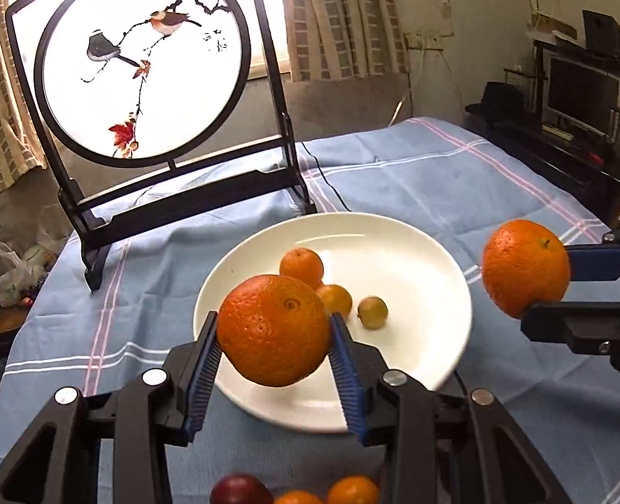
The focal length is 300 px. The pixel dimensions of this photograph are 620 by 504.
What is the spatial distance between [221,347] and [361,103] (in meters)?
1.167

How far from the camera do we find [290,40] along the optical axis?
77.6 cm

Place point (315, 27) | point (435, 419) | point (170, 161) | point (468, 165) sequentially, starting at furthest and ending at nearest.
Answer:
point (315, 27) → point (468, 165) → point (170, 161) → point (435, 419)

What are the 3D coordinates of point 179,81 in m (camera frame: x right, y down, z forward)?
(-0.164, -0.223, 0.322)

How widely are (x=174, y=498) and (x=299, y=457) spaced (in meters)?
0.102

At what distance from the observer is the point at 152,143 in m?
0.350

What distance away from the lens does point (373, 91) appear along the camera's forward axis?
41.20 inches

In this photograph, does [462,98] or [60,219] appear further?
[462,98]

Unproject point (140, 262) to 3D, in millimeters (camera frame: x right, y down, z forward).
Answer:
(-239, 16, 382)

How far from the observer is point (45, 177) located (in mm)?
843

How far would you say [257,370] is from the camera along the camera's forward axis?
3.66 inches

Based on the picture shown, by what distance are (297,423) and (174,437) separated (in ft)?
0.450

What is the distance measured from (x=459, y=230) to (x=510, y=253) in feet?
0.967

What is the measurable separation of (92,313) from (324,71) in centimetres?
90.9

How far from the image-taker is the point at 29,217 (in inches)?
34.79

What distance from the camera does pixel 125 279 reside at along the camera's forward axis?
1.175 feet

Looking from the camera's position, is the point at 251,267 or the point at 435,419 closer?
the point at 435,419

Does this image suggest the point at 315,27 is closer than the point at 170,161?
No

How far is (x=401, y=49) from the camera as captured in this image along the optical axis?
2.727 ft

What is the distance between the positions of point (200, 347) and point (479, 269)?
12.28 inches

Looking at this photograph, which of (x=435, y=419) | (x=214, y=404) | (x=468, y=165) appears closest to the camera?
(x=435, y=419)

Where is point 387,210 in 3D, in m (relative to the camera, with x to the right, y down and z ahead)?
(0.111, -0.058, 0.420)

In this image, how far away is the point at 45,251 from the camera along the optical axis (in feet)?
2.831
